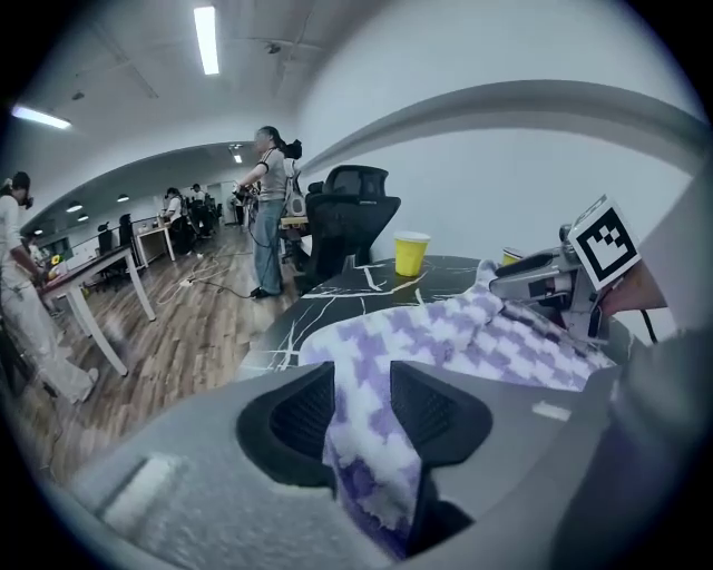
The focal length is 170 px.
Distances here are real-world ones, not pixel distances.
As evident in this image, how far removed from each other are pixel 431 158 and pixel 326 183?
0.70 meters

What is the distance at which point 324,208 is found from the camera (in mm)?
721

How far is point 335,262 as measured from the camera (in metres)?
1.03

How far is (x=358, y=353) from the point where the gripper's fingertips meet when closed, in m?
0.05

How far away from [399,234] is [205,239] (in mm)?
5445

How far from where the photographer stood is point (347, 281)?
317 mm

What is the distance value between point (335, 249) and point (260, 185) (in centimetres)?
91.8

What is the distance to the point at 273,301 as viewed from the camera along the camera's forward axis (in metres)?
1.49

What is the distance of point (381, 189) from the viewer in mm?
792

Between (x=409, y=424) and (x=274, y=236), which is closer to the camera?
(x=409, y=424)

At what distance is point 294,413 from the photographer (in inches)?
2.57

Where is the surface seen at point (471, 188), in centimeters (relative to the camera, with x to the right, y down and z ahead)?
(60.8, -49.4, 73.6)

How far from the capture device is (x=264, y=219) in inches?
48.22

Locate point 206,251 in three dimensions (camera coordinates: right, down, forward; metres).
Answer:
(-3.359, -0.651, 2.938)

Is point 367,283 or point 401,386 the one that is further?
point 367,283

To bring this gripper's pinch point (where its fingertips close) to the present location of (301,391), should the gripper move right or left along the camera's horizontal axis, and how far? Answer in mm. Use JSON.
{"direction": "left", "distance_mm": 36}

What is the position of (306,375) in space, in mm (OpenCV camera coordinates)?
(-29, 54, 85)

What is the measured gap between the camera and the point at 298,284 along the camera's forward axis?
1738mm

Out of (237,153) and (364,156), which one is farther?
(237,153)

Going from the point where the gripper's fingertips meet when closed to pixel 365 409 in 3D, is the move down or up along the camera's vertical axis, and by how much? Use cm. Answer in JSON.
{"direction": "down", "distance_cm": 5.0}

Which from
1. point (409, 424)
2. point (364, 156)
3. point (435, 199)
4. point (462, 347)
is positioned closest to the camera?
point (409, 424)

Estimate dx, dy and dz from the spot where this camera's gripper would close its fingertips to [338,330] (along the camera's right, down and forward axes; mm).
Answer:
(-31, 2, 73)

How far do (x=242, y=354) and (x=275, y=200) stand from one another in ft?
3.85

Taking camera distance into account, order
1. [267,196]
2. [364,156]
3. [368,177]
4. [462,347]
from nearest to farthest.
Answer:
1. [462,347]
2. [368,177]
3. [267,196]
4. [364,156]

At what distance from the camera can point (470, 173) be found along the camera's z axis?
71.2cm

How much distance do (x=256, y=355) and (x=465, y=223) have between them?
1057mm

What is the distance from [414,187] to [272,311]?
4.909 ft
